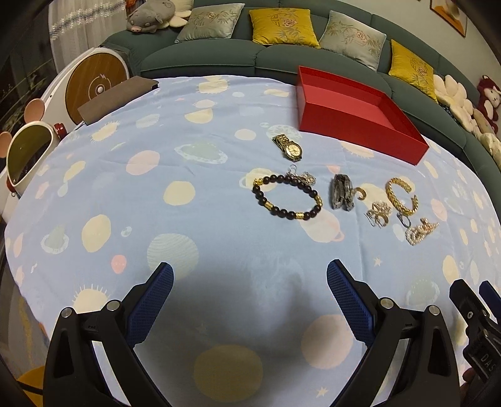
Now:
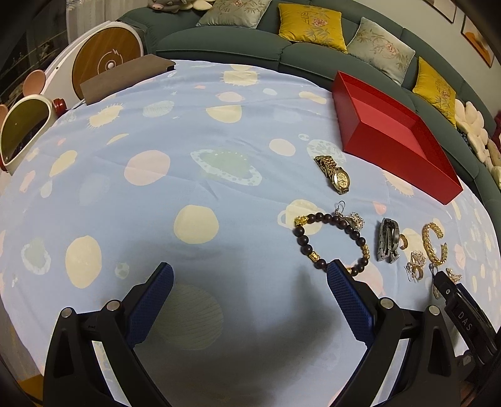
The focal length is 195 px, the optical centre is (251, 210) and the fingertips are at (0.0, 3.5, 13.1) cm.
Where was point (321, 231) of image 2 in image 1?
[276, 189]
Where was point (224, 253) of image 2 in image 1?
[200, 208]
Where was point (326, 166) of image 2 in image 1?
[280, 142]
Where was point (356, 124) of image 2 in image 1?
[304, 105]
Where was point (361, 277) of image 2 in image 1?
[316, 221]
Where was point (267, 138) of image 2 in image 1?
[233, 130]
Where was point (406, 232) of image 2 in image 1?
[365, 186]
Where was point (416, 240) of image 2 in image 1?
[378, 193]
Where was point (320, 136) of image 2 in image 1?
[279, 122]
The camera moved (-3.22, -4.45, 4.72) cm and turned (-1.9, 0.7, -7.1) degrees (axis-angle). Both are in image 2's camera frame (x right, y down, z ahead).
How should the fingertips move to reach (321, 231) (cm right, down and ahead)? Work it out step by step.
In image 1: (276, 189)
Lens distortion: small
With the camera's turn undone = (276, 189) rotated by (1.9, -0.7, 7.1) degrees = (276, 186)
Parallax in x = 276 - 321 = -45 px
Pixels from centre = 276 - 251 = 25 px
Depth = (focal length * move right - pixels from centre * move ahead) / parallax = (195 * (-3.22) - 25 * 4.72) / (-45) = (-627.9 - 118) / (-45) = -745.9 / (-45) = 16.6 cm
Right of the camera: about 6.2 cm
Down from the camera: about 1.9 cm
Offset = (right, down, depth) - fingertips = (6.2, 1.9, 16.6) - (0.0, 3.5, 13.1) = (6.2, -1.6, 3.5) cm
Would the fingertips close on that exact spot? no
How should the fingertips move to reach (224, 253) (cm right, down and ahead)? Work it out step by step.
In image 1: (200, 208)
Lens distortion: small
With the camera's turn undone = (200, 208) rotated by (1.9, -0.7, 7.1) degrees = (198, 195)
Parallax in y = 195 - 253 = -58 px
Pixels from centre = 195 - 210 = -15 px
Depth = (focal length * move down - pixels from centre * move ahead) / parallax = (195 * (-4.45) - (-15) * 4.72) / (-58) = (-867.75 - (-70.8)) / (-58) = -796.95 / (-58) = 13.7 cm
Right of the camera = (x - centre x) * depth / focal length = (224 - 251) * 13.7 / 195 = -1.9 cm
Down from the camera = (y - centre y) * depth / focal length = (253 - 210) * 13.7 / 195 = 3.0 cm
Offset = (right, down, depth) - fingertips = (-1.9, 3.0, 13.7) - (0.0, 3.5, 13.1) = (-1.9, -0.5, 0.6) cm
Would the fingertips close on that exact spot? maybe
